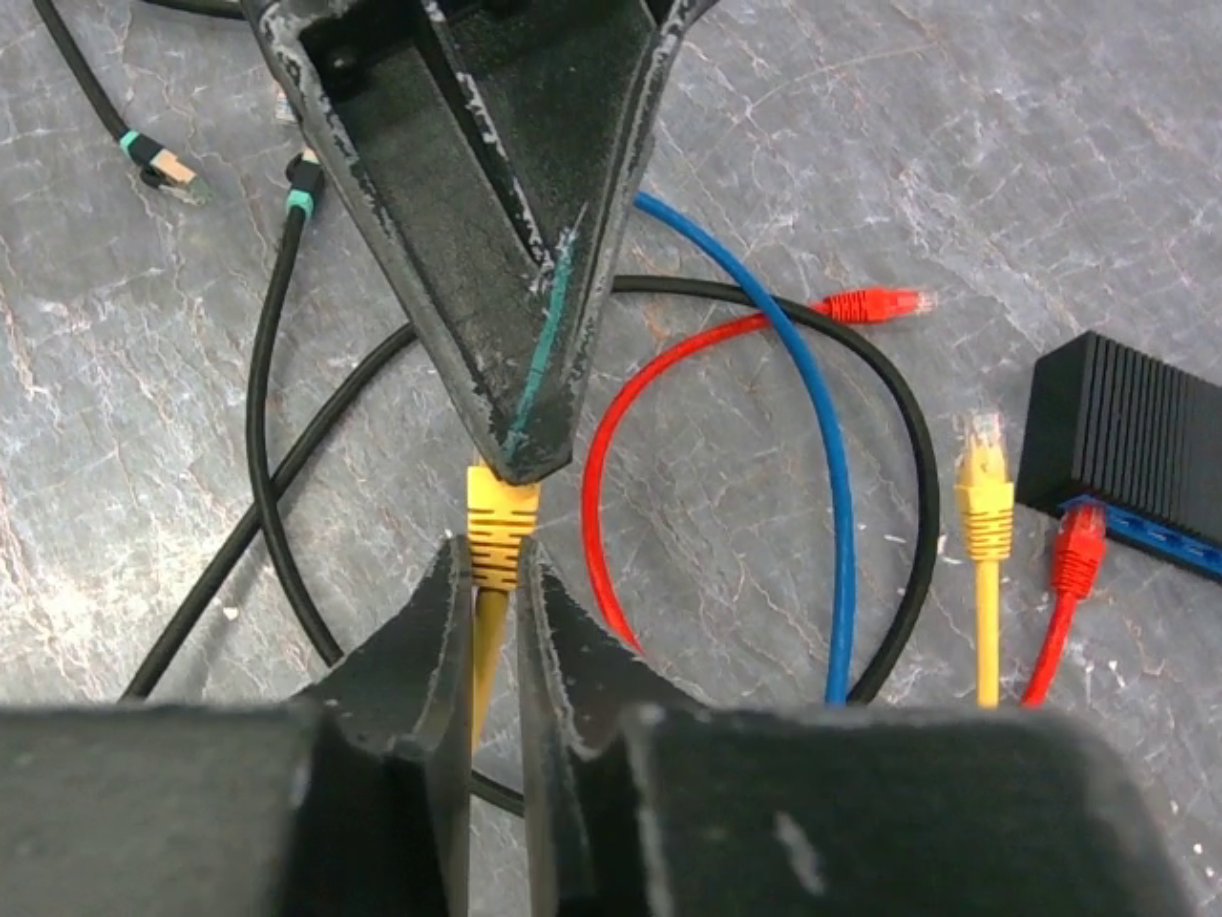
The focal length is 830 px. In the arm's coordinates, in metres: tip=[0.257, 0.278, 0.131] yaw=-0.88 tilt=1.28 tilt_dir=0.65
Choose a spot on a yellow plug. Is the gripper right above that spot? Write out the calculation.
Yellow plug: pixel (501, 505)
Where the gripper would land: (444, 662)
Offset right in the picture ≈ -0.001 m
Offset up in the picture ≈ 0.007 m
Picture right, in the arm's axes = (cos(yaw), sin(yaw)) = (cos(-0.88), sin(-0.88)) = (0.637, -0.771)
Picture up, in the arm's axes = (-sin(yaw), cos(yaw)) = (0.771, 0.637)
Move = offset right × picture right + offset up × picture up = -0.001 × (0.637, -0.771) + 0.007 × (0.771, 0.637) = (0.005, 0.005) m
Target = tip + move = (0.257, 0.278) + (0.005, 0.005) = (0.262, 0.283) m
Length of the move = √(0.005² + 0.005²) = 0.007 m
Lined up (within 0.02 m)? 0.007 < 0.02, so yes
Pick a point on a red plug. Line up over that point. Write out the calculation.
Red plug: pixel (862, 306)
Where the gripper would land: (444, 662)
Offset right in the picture ≈ 0.157 m
Offset up in the picture ≈ 0.137 m
Picture right, in the arm's axes = (cos(yaw), sin(yaw)) = (cos(-0.88), sin(-0.88)) = (0.637, -0.771)
Picture up, in the arm's axes = (-sin(yaw), cos(yaw)) = (0.771, 0.637)
Move = offset right × picture right + offset up × picture up = 0.157 × (0.637, -0.771) + 0.137 × (0.771, 0.637) = (0.206, -0.034) m
Target = tip + move = (0.257, 0.278) + (0.206, -0.034) = (0.463, 0.244) m
Length of the move = √(0.206² + (-0.034)²) = 0.209 m
Lined up before moving (within 0.02 m)? 0.209 ≥ 0.02, so no
